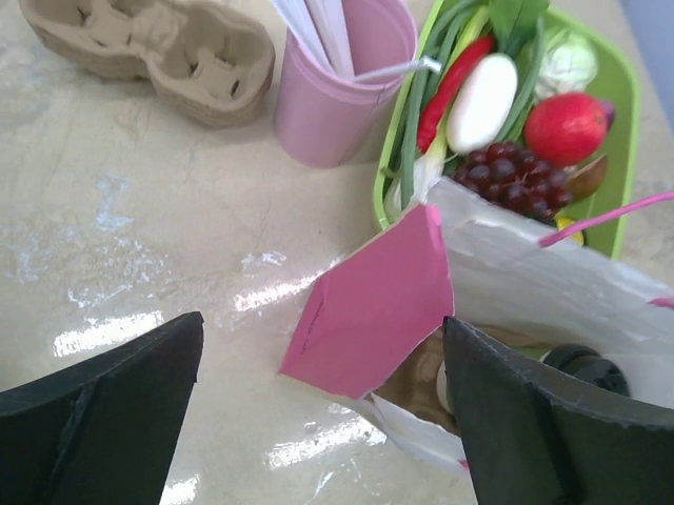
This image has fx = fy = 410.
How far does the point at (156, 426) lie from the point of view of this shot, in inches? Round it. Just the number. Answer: 4
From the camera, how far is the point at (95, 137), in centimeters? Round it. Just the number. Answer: 41
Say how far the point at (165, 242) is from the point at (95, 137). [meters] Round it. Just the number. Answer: 0.13
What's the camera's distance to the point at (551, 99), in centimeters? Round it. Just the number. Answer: 44
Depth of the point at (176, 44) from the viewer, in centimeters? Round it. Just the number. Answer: 38
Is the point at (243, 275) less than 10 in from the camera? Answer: No.
